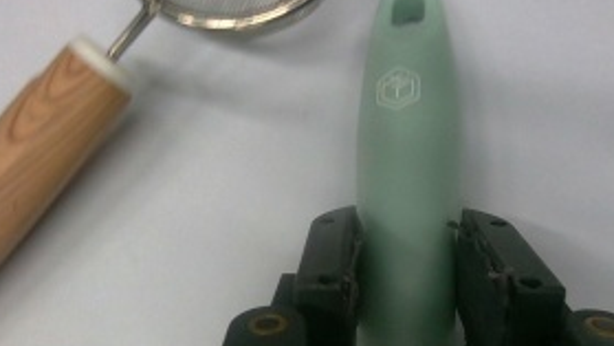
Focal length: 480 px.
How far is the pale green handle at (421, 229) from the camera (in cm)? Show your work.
Physical size ≈ 1.8 cm
Opposite edges: (367, 228), (452, 230)
Size in pixels = √((452 - 367)² + (230 - 228)²) = 85 px
Depth = focal length · physical size / size in pixels = 480 · 1.8 / 85 = 10.2 cm
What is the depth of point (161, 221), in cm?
13.5
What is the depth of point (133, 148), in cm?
14.1
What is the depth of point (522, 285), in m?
0.07
